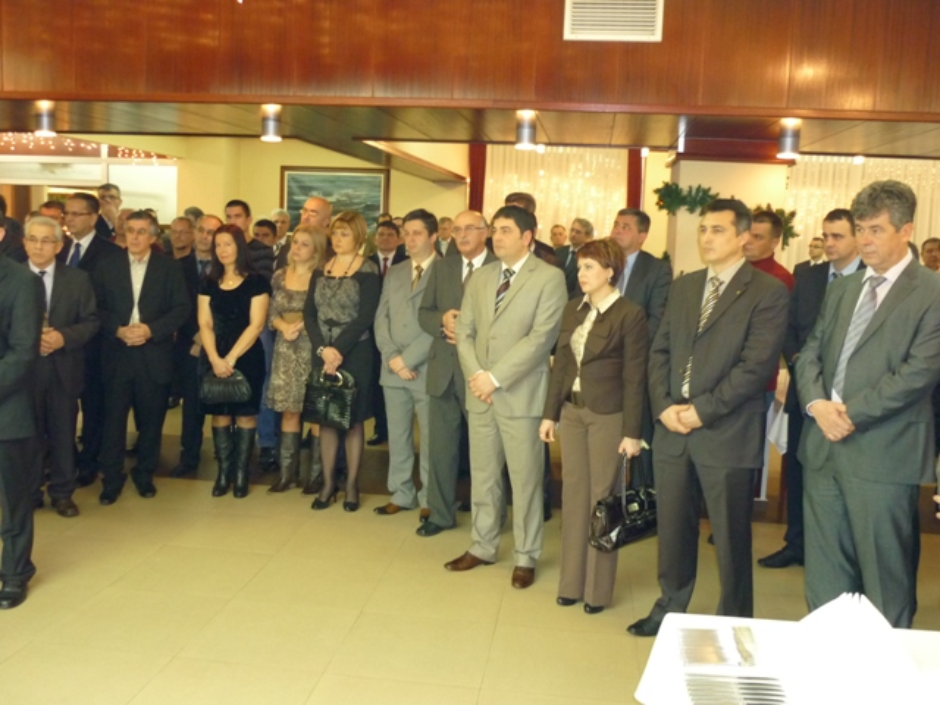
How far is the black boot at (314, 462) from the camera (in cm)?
579.6
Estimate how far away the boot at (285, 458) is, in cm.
579.1
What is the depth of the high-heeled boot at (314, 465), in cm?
579.6
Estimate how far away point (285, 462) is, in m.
5.736
